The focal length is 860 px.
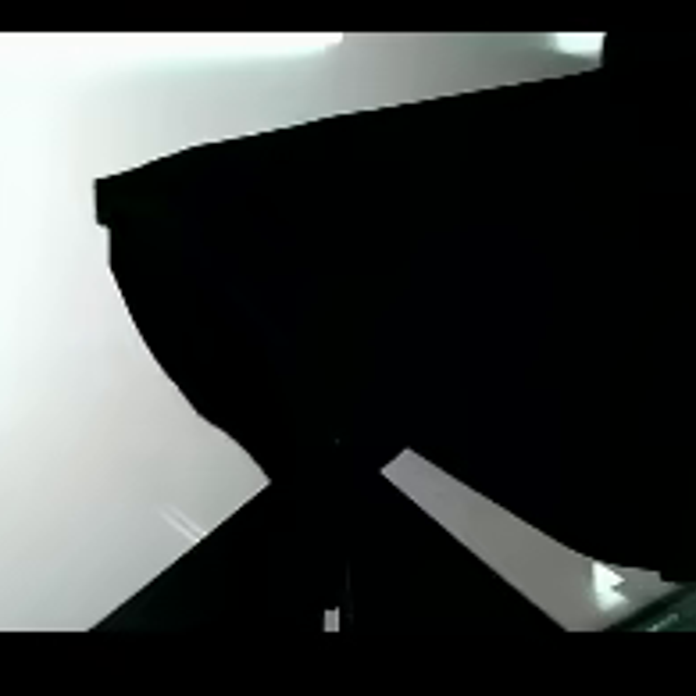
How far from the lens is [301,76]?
259 mm

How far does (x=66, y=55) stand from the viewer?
0.222 meters

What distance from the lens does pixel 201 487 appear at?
0.852ft

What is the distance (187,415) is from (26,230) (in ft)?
0.231

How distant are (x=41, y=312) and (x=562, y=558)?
0.773 feet

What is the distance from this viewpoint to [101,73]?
22.8cm

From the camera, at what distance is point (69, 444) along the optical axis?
239 millimetres

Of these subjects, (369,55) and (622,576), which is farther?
(622,576)

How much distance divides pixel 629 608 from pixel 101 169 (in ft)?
0.988

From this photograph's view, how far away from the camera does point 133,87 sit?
9.18 inches

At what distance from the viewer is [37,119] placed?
0.727 ft

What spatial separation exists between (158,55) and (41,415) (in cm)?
10.5

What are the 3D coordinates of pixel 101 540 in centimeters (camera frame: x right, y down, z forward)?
(-7.1, 5.6, 24.7)

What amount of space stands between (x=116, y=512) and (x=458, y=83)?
6.98 inches

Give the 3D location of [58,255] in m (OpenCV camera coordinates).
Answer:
(-0.078, -0.025, 0.231)

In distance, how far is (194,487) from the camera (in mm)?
259

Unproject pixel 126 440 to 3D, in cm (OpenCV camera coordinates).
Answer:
(-6.4, 2.7, 24.7)

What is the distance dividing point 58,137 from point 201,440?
0.096 meters

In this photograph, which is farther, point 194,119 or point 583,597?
point 583,597

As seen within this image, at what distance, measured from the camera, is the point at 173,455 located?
254mm
